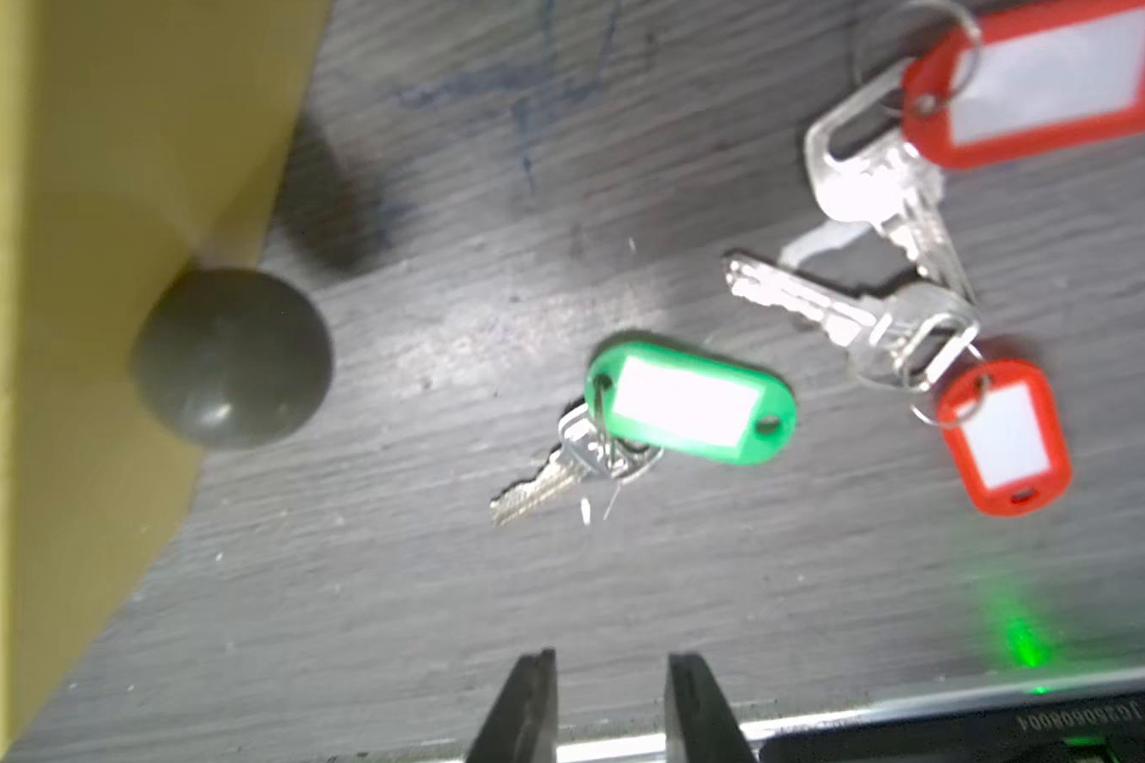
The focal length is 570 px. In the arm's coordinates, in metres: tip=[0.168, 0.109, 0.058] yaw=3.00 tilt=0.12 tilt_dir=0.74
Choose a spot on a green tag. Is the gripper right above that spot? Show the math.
Green tag: at (693, 404)
Going straight down, the gripper lands at: (644, 455)
Gap right in the image ≈ 0.011 m
Gap up in the image ≈ 0.017 m
Image right, in the arm's axes = (cos(yaw), sin(yaw)) = (cos(3.00), sin(3.00)) = (-0.990, 0.141)
Image up, in the arm's axes = (-sin(yaw), cos(yaw)) = (-0.141, -0.990)
Move = gap right × image right + gap up × image up = 0.011 × (-0.990, 0.141) + 0.017 × (-0.141, -0.990) = (-0.013, -0.015) m
Target = tip + move = (0.168, 0.109) + (-0.013, -0.015) = (0.155, 0.094) m
Distance to move = √((-0.013)² + (-0.015)²) = 0.01985 m
Lined up (within 0.02 m)? 0.01985 < 0.02, so yes
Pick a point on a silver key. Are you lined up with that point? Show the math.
Silver key: at (592, 458)
Going straight down, the gripper lands at: (644, 455)
Gap right in the image ≈ -0.013 m
Gap up in the image ≈ -0.001 m
Image right, in the arm's axes = (cos(yaw), sin(yaw)) = (cos(3.00), sin(3.00)) = (-0.990, 0.141)
Image up, in the arm's axes = (-sin(yaw), cos(yaw)) = (-0.141, -0.990)
Move = gap right × image right + gap up × image up = -0.013 × (-0.990, 0.141) + (-0.001) × (-0.141, -0.990) = (0.013, -0.001) m
Target = tip + move = (0.168, 0.109) + (0.013, -0.001) = (0.181, 0.108) m
Distance to move = √(0.013² + (-0.001)²) = 0.013 m
Lined up (within 0.02 m)? 0.013 < 0.02, so yes
